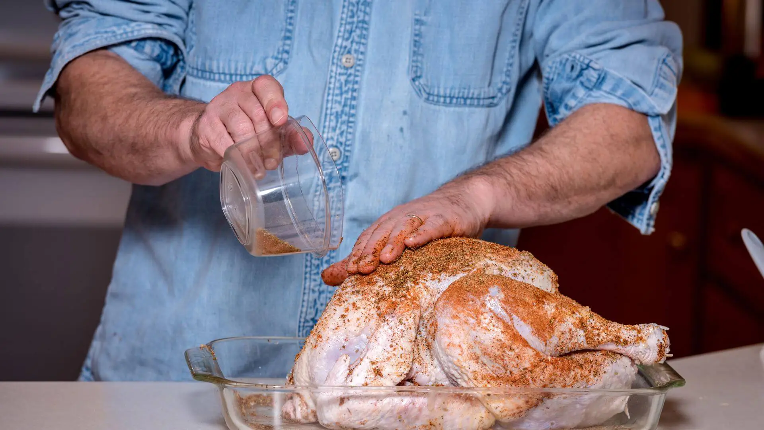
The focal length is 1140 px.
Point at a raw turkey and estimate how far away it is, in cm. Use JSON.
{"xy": [465, 345], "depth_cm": 89.7}
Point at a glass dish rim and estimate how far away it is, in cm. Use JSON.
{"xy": [418, 389], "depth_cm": 83.4}
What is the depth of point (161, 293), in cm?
128.0
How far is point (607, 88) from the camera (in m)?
1.26
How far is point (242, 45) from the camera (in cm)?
124.2
